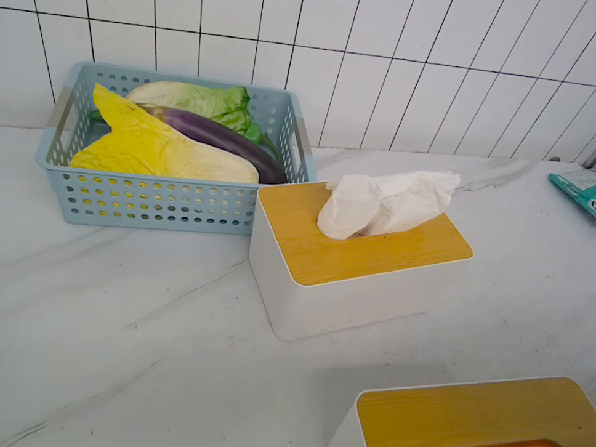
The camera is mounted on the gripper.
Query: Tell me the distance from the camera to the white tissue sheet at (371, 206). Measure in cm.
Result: 38.3
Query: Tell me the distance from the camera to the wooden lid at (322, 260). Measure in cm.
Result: 38.5
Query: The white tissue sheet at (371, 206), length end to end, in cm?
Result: 12.2
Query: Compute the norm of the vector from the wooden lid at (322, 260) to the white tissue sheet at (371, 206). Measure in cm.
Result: 6.5
